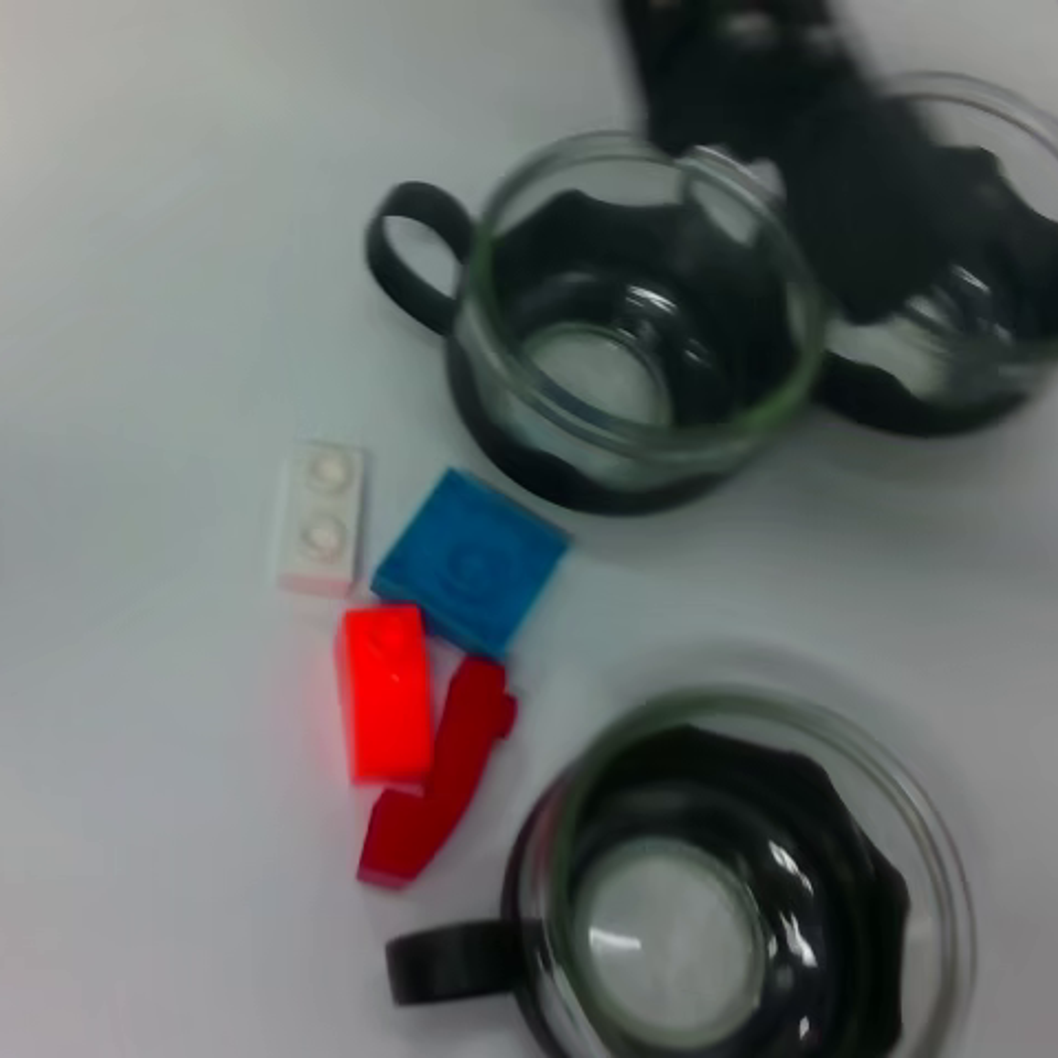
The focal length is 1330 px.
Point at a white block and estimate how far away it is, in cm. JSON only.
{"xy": [322, 514], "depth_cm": 28.9}
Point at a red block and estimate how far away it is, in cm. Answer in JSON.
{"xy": [386, 691], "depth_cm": 26.4}
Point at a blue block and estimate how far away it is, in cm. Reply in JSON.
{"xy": [472, 563], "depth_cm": 28.2}
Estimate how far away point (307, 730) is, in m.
0.272
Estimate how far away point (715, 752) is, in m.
0.266
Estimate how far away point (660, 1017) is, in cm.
25.9
